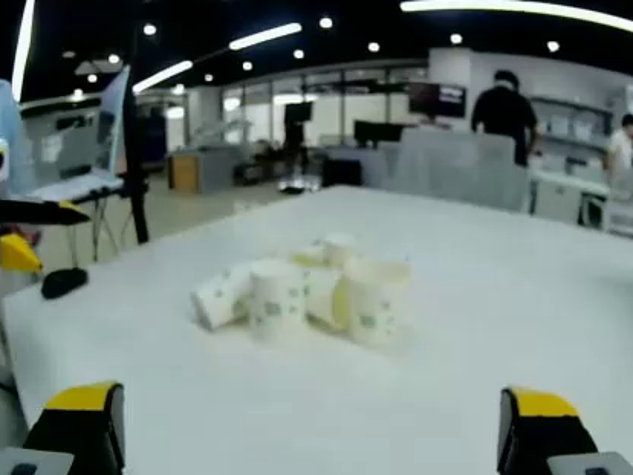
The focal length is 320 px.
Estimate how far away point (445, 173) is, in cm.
107.2
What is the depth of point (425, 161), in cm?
111.5
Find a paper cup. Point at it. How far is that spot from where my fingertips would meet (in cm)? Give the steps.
Where the fingertips would meet: at (334, 379), depth: about 12.8 cm
Paper cup: at (375, 281), depth: about 31.7 cm
Ahead = object depth - fingertip depth = 31.7 - 12.8 = 18.9 cm
Right of the fingertips: about 5.6 cm
Down from the fingertips: about -2.1 cm
Straight-line distance = sqrt(ahead^2 + right^2 + down^2) = sqrt(18.9^2 + 5.6^2 + (-2.1)^2) = 19.8 cm
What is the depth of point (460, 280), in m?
0.487
